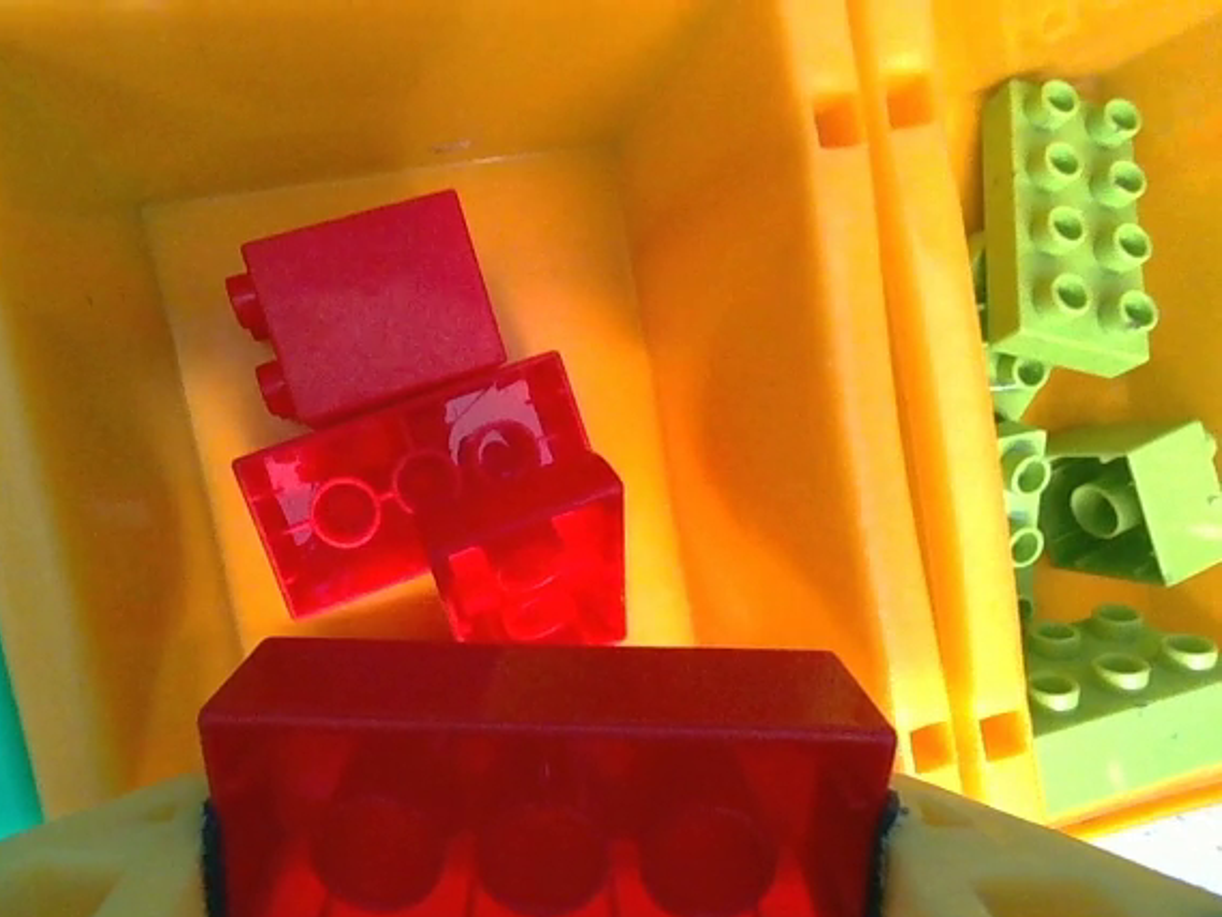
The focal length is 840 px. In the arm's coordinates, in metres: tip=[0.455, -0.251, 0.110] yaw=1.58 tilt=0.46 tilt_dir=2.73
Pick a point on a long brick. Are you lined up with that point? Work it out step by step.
Long brick: at (535, 752)
Going straight down, the gripper lands at: (545, 821)
Offset right in the image ≈ -0.005 m
Offset up in the image ≈ 0.016 m
Image right, in the arm's axes = (cos(yaw), sin(yaw)) = (cos(1.58), sin(1.58)) = (-0.009, 1.000)
Image up, in the arm's axes = (-sin(yaw), cos(yaw)) = (-1.000, -0.009)
Move = offset right * image right + offset up * image up = -0.005 * (-0.009, 1.000) + 0.016 * (-1.000, -0.009) = (-0.016, -0.005) m
Goal = tip + move = (0.455, -0.251) + (-0.016, -0.005) = (0.439, -0.256) m
Distance to move = sqrt((-0.016)^2 + (-0.005)^2) = 0.017 m
Lined up (within 0.02 m)? 0.017 < 0.02, so yes
